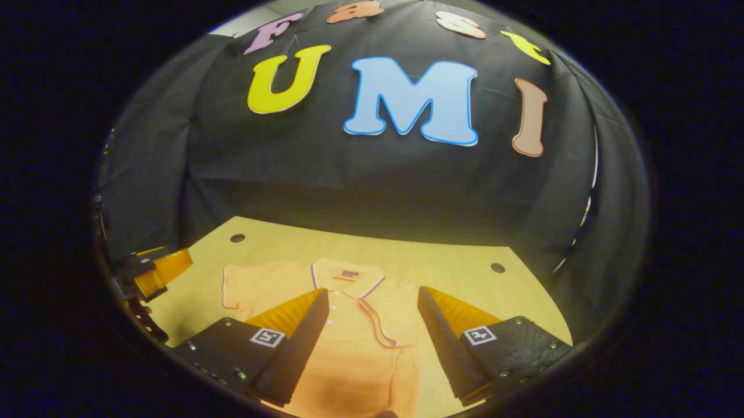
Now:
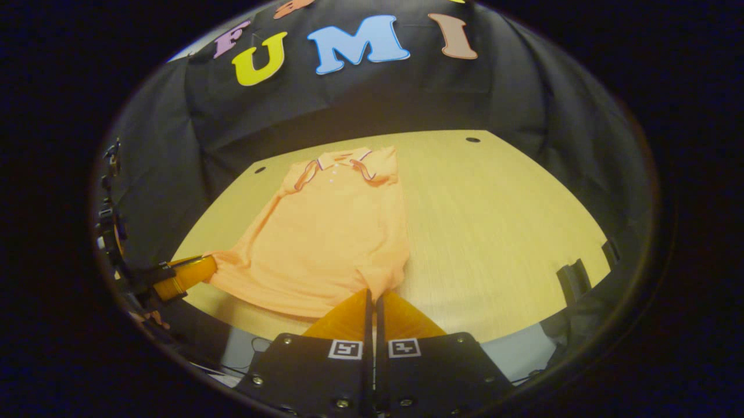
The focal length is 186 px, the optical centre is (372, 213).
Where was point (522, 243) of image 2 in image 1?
out of view
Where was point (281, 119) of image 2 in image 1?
[278, 179]
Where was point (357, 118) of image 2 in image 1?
[375, 211]
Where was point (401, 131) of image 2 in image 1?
[421, 238]
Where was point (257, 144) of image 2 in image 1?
[242, 196]
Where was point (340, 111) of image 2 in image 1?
[357, 196]
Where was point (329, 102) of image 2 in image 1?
[346, 179]
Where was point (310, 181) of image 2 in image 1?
hidden
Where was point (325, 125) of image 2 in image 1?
[331, 208]
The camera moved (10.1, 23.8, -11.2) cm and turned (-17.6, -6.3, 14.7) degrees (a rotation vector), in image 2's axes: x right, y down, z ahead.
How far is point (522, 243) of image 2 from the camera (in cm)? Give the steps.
In image 1: out of view, so can't triangulate
Depth ≈ 21.8 cm
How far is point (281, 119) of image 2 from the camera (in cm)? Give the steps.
In image 1: (278, 179)
Lens distortion: too large to triangulate
Depth ≈ 61.7 cm
